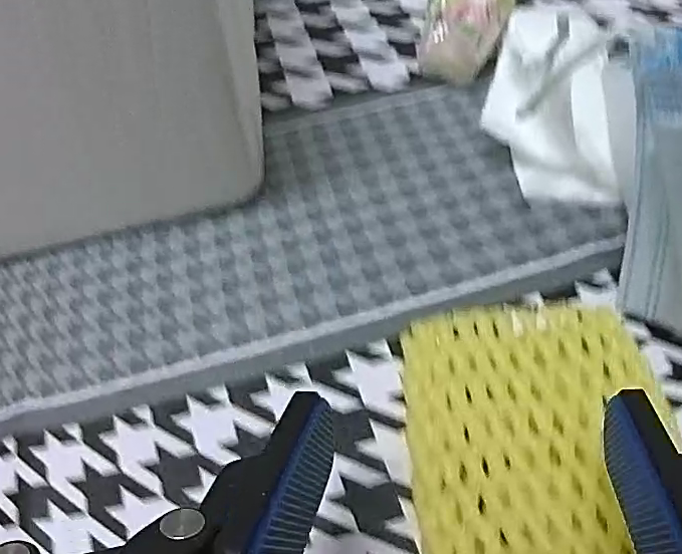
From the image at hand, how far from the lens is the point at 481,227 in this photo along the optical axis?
20.4 cm

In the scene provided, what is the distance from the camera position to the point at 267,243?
0.21 metres

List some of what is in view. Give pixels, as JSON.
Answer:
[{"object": "dropped yellow foam net", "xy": [543, 509]}]

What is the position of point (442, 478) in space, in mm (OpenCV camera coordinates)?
(23, 50, 145)

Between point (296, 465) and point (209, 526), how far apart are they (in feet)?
0.07

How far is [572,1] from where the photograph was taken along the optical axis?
30.6cm

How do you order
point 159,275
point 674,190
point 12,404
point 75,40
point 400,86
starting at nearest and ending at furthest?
point 674,190 → point 75,40 → point 12,404 → point 159,275 → point 400,86

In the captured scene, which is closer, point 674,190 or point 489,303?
point 674,190

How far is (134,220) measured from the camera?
0.22m

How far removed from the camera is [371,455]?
6.26 inches

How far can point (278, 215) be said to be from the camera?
220mm

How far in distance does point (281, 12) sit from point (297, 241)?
17.9cm

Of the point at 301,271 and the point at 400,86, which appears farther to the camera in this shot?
the point at 400,86

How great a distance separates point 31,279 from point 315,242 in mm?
112

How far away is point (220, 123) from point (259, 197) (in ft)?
0.13

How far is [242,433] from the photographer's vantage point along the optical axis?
0.551 feet

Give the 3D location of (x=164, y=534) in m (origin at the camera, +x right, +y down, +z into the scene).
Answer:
(-0.026, 0.036, 0.080)

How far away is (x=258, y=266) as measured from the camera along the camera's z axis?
8.11 inches
